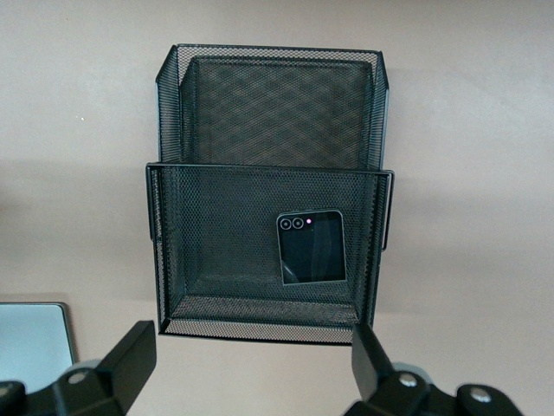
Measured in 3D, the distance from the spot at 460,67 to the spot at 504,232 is twenty-five centimetres.
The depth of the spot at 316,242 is thirty-seven centimetres.
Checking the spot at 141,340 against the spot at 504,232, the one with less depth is the spot at 141,340.
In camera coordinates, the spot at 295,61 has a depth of forty-five centimetres.
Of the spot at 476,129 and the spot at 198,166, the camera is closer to the spot at 198,166.
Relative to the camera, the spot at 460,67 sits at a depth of forty-five centimetres.
